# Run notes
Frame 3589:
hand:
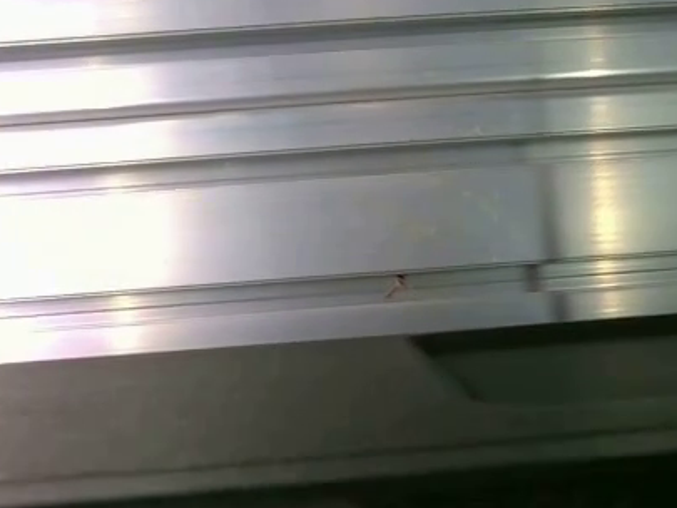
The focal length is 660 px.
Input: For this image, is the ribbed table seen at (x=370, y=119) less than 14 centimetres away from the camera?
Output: no
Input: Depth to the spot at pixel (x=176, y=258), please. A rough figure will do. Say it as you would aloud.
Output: twenty-two centimetres
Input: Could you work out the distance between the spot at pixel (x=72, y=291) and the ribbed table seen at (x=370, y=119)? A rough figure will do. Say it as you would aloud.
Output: eleven centimetres
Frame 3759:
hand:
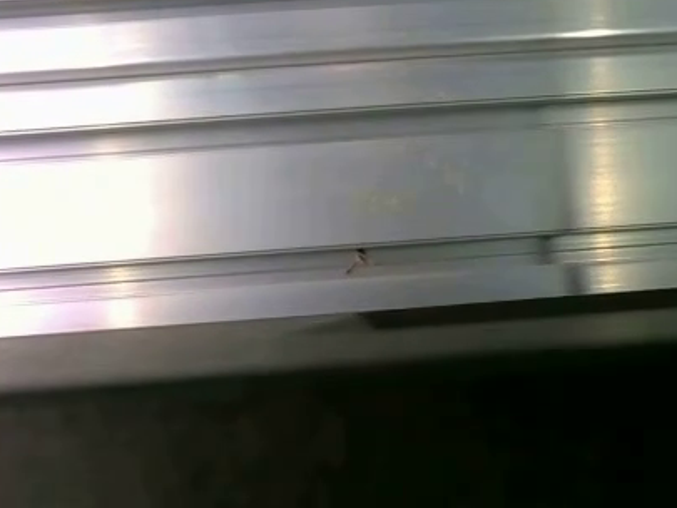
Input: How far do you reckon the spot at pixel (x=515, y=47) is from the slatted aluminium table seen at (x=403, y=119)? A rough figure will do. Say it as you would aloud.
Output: four centimetres
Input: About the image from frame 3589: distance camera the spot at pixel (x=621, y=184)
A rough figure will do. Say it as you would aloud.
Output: twenty-one centimetres
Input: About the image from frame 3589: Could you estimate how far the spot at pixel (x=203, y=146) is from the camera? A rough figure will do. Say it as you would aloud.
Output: twenty-one centimetres
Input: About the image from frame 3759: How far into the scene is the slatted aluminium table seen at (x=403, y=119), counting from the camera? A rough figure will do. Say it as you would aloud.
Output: twenty centimetres
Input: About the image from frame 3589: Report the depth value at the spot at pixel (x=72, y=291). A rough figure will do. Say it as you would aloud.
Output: twenty-two centimetres
